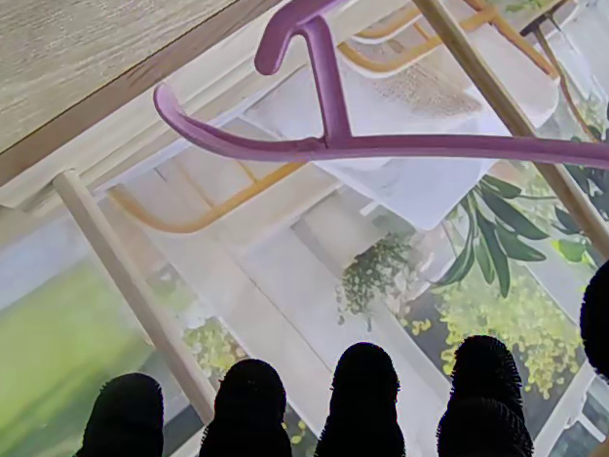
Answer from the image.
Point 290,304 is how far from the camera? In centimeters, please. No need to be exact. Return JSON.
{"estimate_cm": 50}
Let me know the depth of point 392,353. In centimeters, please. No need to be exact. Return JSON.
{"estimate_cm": 50}
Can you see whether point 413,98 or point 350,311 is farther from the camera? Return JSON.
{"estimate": "point 413,98"}
